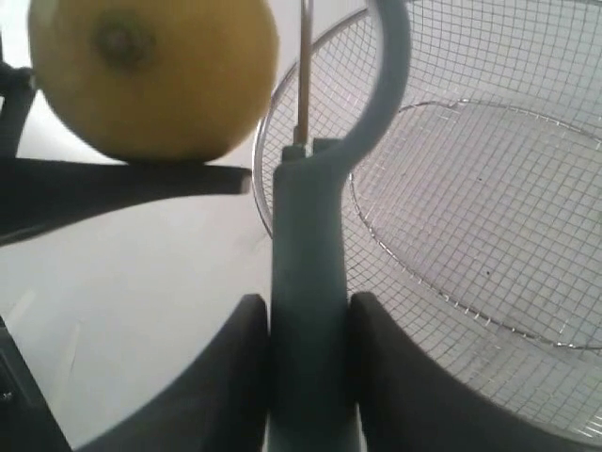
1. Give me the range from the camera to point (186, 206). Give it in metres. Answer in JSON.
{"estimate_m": 0.428}
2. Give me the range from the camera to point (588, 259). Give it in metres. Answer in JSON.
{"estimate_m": 0.255}
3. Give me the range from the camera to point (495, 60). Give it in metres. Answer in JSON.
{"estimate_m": 0.301}
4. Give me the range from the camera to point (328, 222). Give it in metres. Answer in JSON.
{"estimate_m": 0.107}
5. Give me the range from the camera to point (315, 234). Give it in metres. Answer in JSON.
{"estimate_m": 0.106}
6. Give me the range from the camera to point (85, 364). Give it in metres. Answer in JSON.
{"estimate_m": 0.425}
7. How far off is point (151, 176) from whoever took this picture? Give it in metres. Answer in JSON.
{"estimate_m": 0.112}
